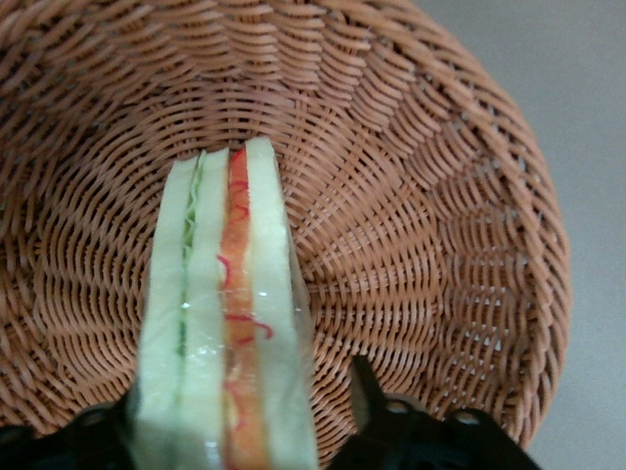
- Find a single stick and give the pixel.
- I can't find the single stick in this picture.
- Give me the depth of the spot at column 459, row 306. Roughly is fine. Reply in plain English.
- From the lens, the spot at column 459, row 306 is about 19 centimetres away.
